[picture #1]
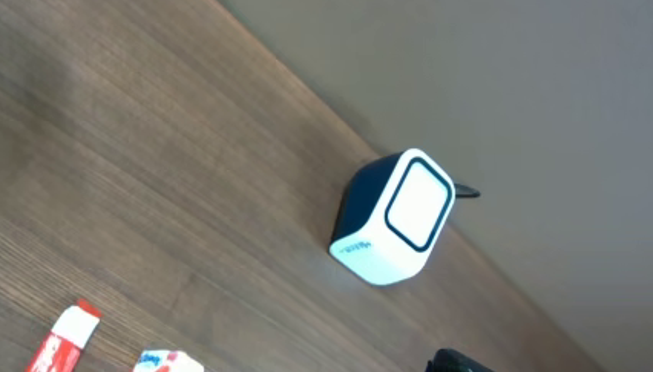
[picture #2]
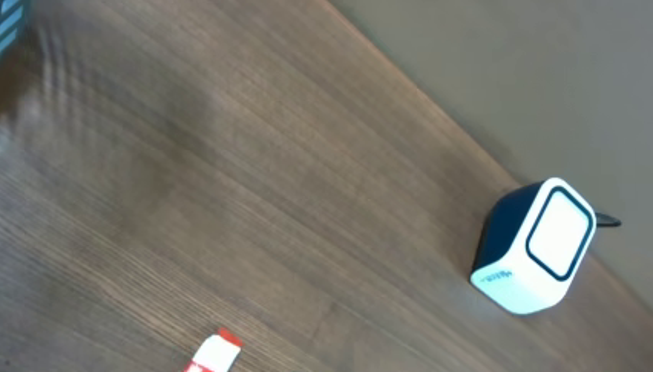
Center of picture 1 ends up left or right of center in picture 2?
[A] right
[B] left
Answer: A
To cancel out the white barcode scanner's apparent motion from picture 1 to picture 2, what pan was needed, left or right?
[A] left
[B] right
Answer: B
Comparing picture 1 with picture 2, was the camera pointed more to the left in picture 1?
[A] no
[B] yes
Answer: A
